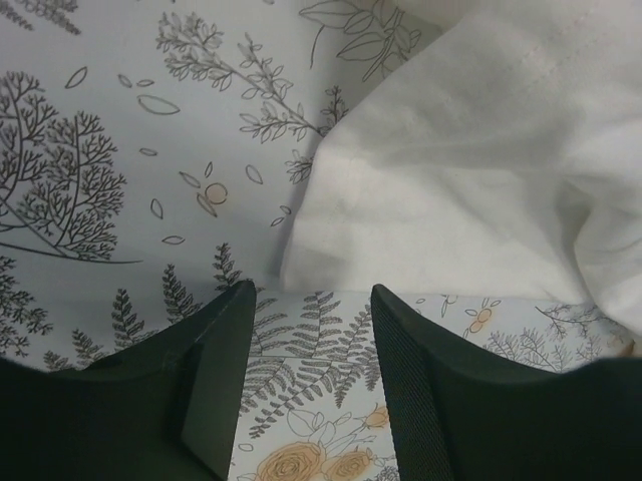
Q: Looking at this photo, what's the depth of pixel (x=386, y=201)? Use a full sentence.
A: From the viewpoint of this photo, pixel (x=386, y=201) is 15.8 centimetres away.
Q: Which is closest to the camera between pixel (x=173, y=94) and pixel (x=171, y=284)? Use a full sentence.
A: Pixel (x=173, y=94) and pixel (x=171, y=284) differ in depth, and the closer of them is pixel (x=173, y=94).
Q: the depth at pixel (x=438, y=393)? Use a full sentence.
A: The distance between the camera and pixel (x=438, y=393) comes out to 6.5 centimetres.
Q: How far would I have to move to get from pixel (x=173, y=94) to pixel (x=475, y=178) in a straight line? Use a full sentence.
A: In the real scene, pixel (x=173, y=94) and pixel (x=475, y=178) are separated by 12.0 centimetres, point to point.
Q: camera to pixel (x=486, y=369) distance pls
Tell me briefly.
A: Measured from the camera, pixel (x=486, y=369) is 7.0 centimetres away.
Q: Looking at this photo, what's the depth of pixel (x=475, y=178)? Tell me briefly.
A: Pixel (x=475, y=178) lies at roughly 16.3 centimetres from the camera.
